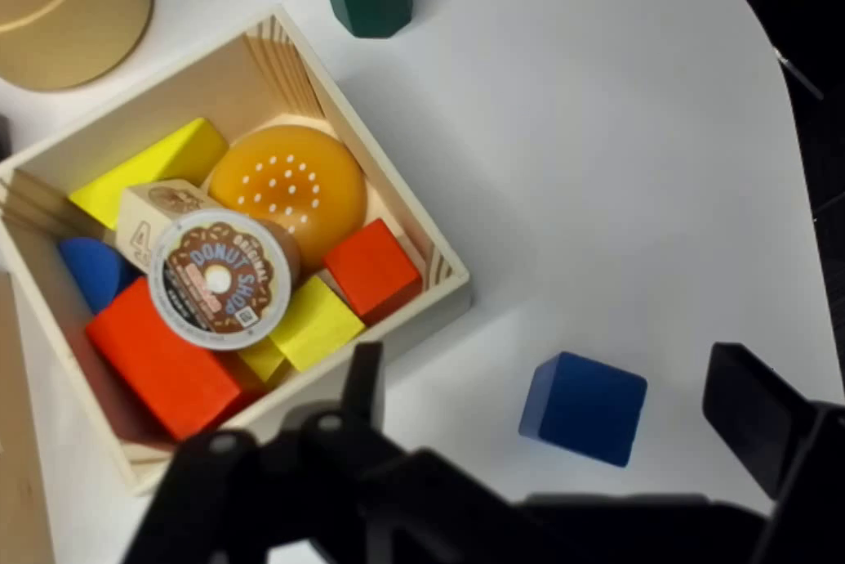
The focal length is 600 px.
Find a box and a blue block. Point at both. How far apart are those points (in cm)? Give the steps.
Box: pixel (256, 84), depth ≈ 25.3 cm
Blue block: pixel (583, 407), depth ≈ 19.1 cm
Offset in the image plane ≈ 17.4 cm
Depth offset = 25.3 − 19.1 = 6.2 cm
Total distance = √(offset in the image plane² + depth offset²) = √(17.4² + 6.2²) = 18.5 cm
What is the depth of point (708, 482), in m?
0.24
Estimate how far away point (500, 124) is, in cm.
27.9
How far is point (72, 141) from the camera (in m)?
0.22
